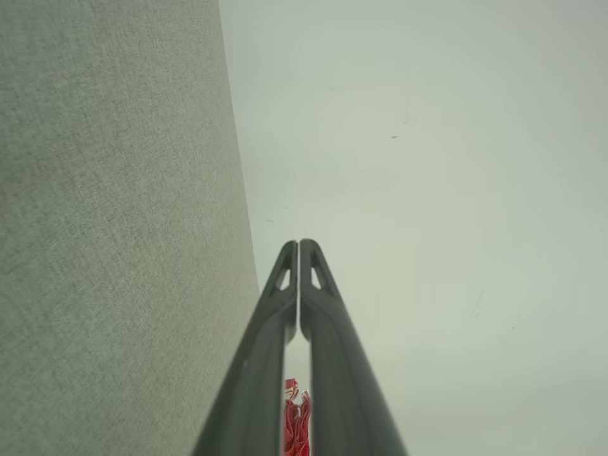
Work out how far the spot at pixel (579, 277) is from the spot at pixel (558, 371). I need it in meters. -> about 0.206 m
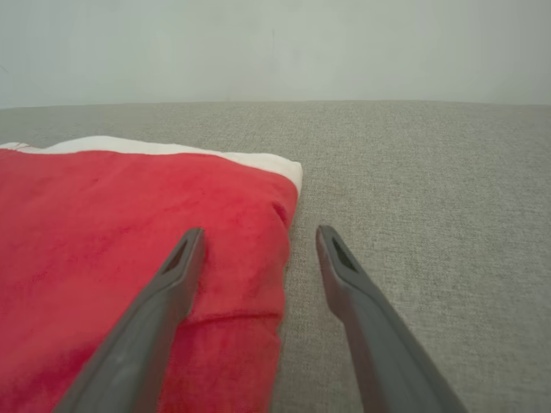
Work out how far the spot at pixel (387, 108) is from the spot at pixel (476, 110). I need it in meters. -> about 0.080 m
